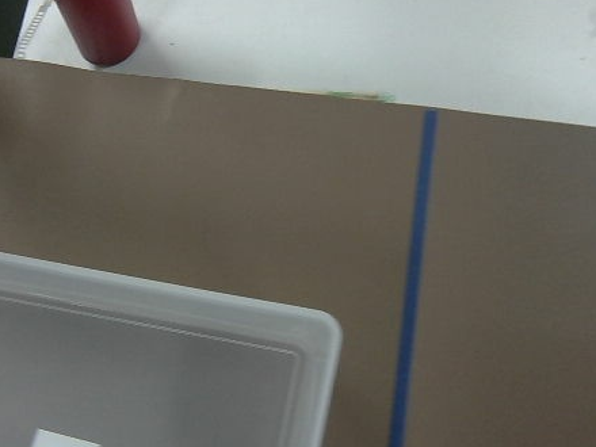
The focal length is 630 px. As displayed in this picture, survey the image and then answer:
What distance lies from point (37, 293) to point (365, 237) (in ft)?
0.794

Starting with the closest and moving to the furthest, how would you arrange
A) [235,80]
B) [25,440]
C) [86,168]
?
[25,440], [86,168], [235,80]

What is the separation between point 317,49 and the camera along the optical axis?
631 millimetres

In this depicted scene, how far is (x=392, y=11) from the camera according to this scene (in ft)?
2.126

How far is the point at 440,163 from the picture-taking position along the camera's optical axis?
0.492 metres

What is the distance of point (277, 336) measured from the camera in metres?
0.441

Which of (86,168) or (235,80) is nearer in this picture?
(86,168)

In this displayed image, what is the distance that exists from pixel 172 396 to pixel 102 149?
196mm

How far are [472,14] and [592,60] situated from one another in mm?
124

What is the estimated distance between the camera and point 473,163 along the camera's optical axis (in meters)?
0.493

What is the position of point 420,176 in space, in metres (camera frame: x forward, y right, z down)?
(0.488, 0.093, -0.035)

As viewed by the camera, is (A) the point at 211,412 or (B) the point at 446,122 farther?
(B) the point at 446,122

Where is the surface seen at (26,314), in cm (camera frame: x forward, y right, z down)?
(44.0, -19.5, 6.6)

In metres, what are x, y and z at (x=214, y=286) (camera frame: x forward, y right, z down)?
(0.456, -0.061, 0.046)

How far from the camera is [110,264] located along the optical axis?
456mm

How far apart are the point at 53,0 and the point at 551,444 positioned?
20.65 inches

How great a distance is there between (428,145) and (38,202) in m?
0.301

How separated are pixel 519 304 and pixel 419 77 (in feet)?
0.856

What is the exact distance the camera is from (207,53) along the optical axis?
0.623 meters

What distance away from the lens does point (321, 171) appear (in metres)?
0.485

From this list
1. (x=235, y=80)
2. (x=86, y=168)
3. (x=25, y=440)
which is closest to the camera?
(x=25, y=440)

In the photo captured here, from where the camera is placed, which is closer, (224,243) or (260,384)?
(260,384)

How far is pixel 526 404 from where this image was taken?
44.4 centimetres
